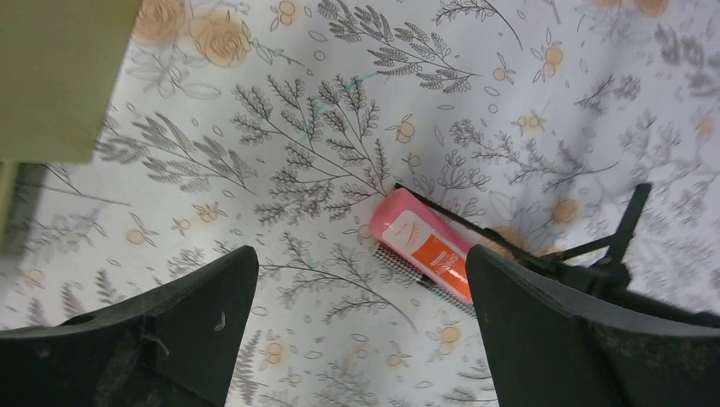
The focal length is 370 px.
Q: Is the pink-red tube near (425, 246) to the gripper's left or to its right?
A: right
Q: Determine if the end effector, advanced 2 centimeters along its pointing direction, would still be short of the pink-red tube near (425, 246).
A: yes
